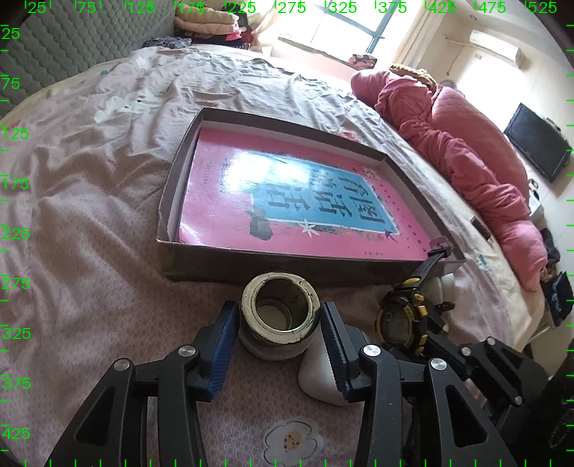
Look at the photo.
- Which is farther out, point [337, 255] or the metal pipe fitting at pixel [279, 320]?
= point [337, 255]
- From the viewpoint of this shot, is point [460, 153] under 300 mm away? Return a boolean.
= false
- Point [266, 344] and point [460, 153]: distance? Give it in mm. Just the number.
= 853
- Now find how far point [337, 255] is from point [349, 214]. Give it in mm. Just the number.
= 63
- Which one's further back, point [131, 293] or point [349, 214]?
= point [349, 214]
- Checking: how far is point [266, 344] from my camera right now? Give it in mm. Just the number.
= 105
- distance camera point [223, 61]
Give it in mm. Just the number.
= 595
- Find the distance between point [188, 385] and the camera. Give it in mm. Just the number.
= 56
